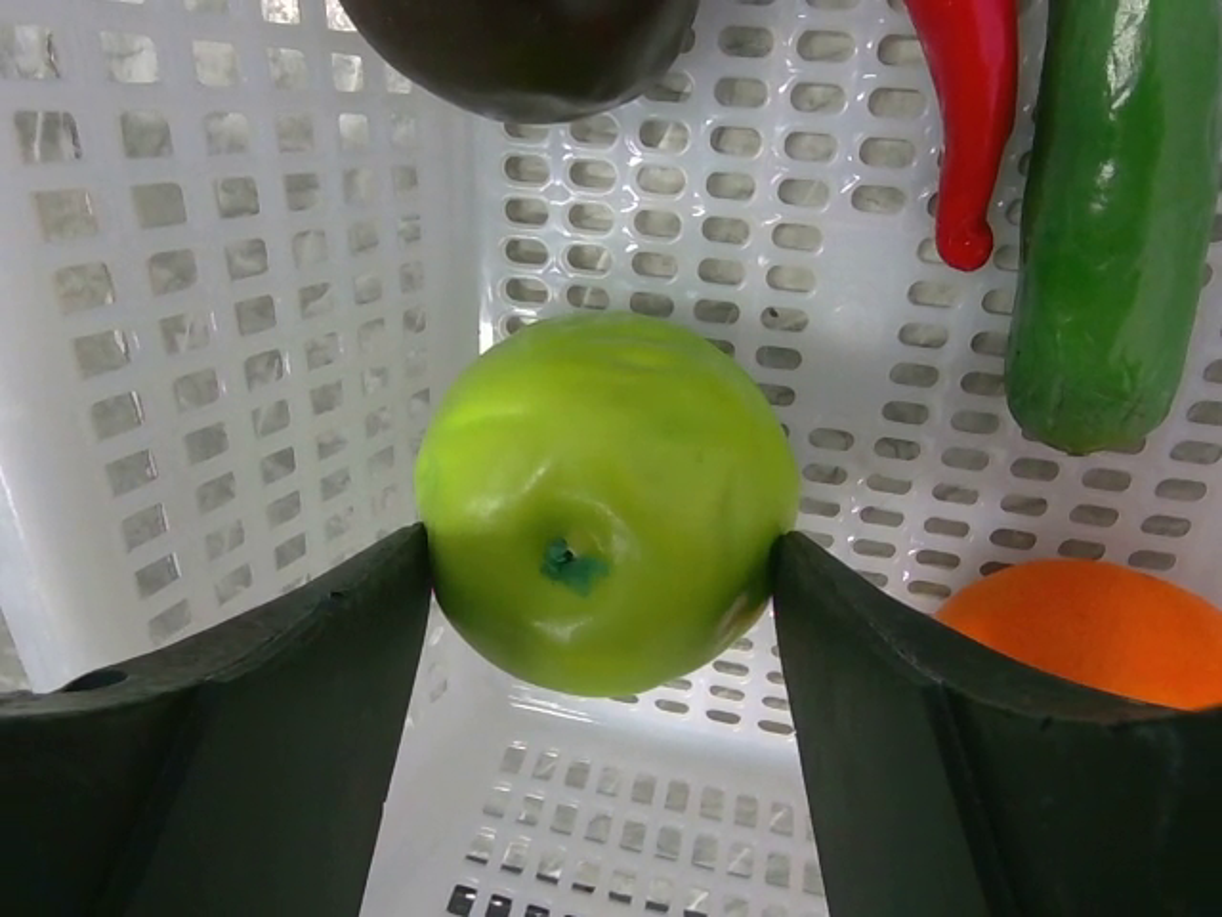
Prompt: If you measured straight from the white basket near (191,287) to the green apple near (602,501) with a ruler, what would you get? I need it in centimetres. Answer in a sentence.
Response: That's roughly 7.8 centimeters.

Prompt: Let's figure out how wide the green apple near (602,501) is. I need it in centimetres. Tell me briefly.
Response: About 6.7 centimeters across.

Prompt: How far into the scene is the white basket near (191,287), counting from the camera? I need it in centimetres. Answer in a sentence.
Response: I'd say 12.5 centimeters.

